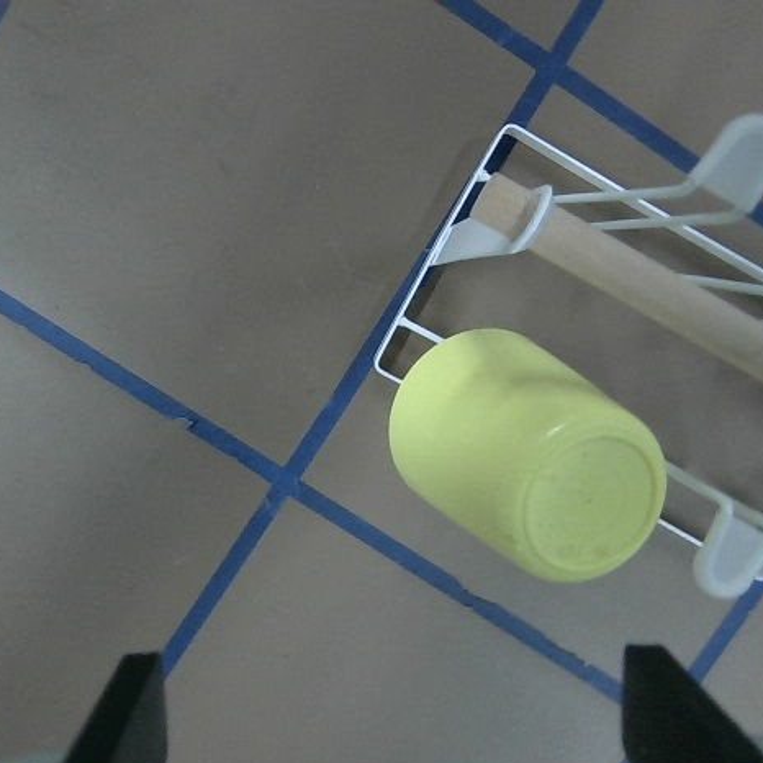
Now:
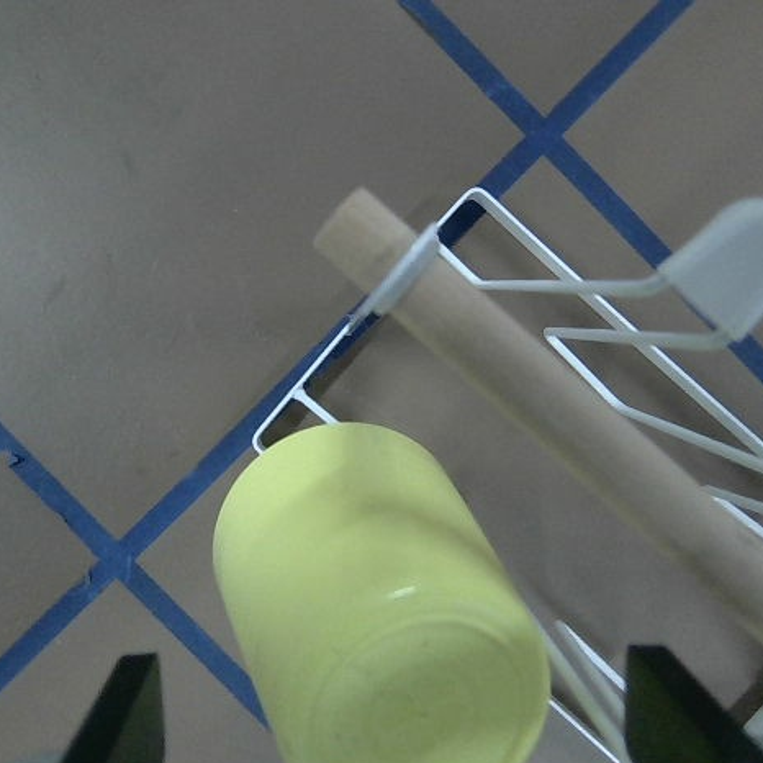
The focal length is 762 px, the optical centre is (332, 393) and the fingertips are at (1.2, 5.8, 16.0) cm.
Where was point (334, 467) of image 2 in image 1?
[477, 362]
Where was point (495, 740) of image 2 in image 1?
[638, 508]
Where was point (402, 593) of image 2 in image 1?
[563, 426]
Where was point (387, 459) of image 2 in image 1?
[510, 348]
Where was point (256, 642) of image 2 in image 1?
[466, 484]
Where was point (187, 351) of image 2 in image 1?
[304, 307]
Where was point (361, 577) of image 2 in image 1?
[532, 423]
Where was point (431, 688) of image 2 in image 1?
[593, 482]
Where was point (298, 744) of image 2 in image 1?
[516, 534]
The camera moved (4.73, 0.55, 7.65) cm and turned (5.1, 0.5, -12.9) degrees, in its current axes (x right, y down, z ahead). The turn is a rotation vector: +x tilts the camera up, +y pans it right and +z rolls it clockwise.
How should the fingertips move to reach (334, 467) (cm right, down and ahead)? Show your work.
Match in image 1: (477, 362)
Lens distortion: small
Corrected for the turn = (477, 362) rotated by (-5.1, -0.5, 12.9) degrees = (466, 462)
Shift in x = 466 - 334 = 132 px
Pixels from centre = 466 - 332 = 134 px
Depth = (focal length × move right - pixels from centre × move ahead) / shift = (762 × 4.73 - 134 × 7.65) / 132 = (3604.26 - 1025.1) / 132 = 2579.16 / 132 = 19.5 cm
Right of the camera = (x - centre x) × depth / focal length = (334 - 332) × 19.5 / 762 = 0.1 cm
Down from the camera = (y - centre y) × depth / focal length = (467 - 393) × 19.5 / 762 = 1.9 cm
From the fingertips = (right, down, depth) - fingertips = (0.1, 1.9, 19.5) - (1.2, 5.8, 16.0) = (-1.1, -3.9, 3.5) cm
If I closed now, would that point be between the fingertips? no
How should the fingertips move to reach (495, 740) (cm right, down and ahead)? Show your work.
Match in image 1: (638, 508)
Lens distortion: small
Corrected for the turn = (638, 508) rotated by (-5.1, -0.5, 12.9) degrees = (595, 644)
Shift in x = 595 - 495 = 100 px
Pixels from centre = 595 - 332 = 263 px
Depth = (focal length × move right - pixels from centre × move ahead) / shift = (762 × 4.73 - 263 × 7.65) / 100 = (3604.26 - 2011.95) / 100 = 1592.31 / 100 = 15.9 cm
Right of the camera = (x - centre x) × depth / focal length = (495 - 332) × 15.9 / 762 = 3.4 cm
Down from the camera = (y - centre y) × depth / focal length = (740 - 393) × 15.9 / 762 = 7.2 cm
From the fingertips = (right, down, depth) - fingertips = (3.4, 7.2, 15.9) - (1.2, 5.8, 16.0) = (2.2, 1.4, -0.1) cm
If I closed now, would that point be between the fingertips? maybe
